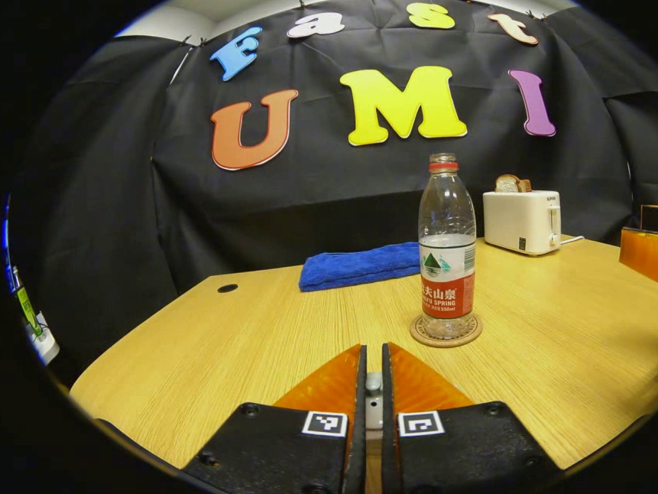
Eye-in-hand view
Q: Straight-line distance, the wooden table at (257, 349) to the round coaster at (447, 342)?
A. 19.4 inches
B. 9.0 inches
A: B
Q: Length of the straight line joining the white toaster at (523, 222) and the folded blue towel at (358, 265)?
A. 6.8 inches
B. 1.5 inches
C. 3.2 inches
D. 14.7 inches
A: D
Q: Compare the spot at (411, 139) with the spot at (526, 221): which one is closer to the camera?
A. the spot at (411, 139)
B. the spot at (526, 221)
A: B
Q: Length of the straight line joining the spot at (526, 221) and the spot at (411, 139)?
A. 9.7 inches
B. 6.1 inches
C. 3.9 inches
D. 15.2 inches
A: D
